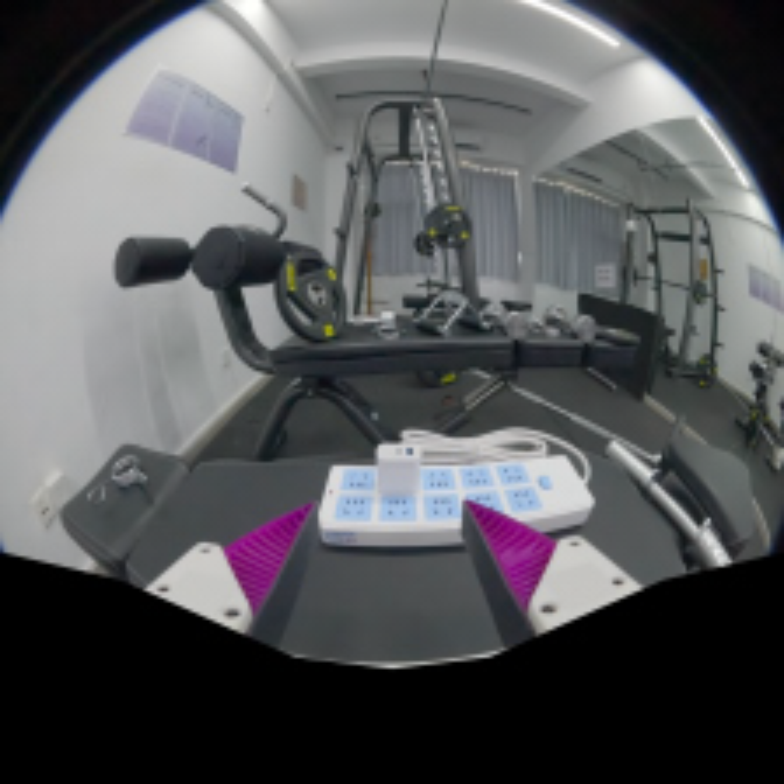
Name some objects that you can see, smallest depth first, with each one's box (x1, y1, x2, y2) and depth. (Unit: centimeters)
1. white power strip: [318, 455, 595, 546], 28.9 cm
2. white power adapter: [378, 444, 420, 497], 29.4 cm
3. black weight bench: [116, 228, 620, 462], 50.6 cm
4. silver dumbbell: [504, 312, 560, 340], 77.7 cm
5. black weight plate: [276, 256, 346, 343], 80.1 cm
6. silver dumbbell: [542, 304, 595, 343], 92.7 cm
7. black weight plate: [424, 203, 472, 248], 179.0 cm
8. black weight plate: [416, 371, 458, 388], 204.6 cm
9. gray curtain: [371, 164, 518, 280], 373.8 cm
10. gray curtain: [536, 182, 626, 298], 379.2 cm

